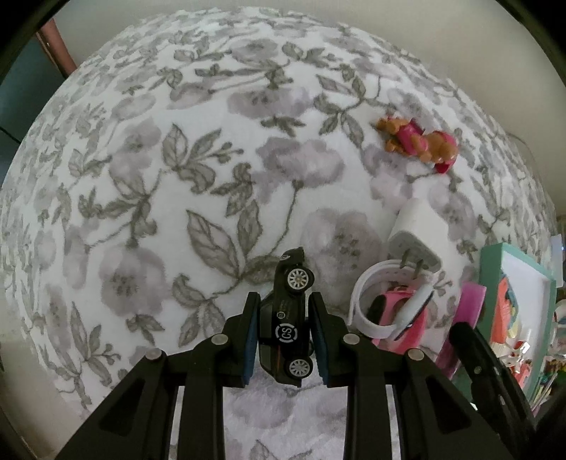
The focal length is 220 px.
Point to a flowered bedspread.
(176,159)
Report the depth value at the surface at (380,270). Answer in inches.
~5 inches
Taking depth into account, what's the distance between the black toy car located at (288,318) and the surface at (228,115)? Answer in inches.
~7 inches
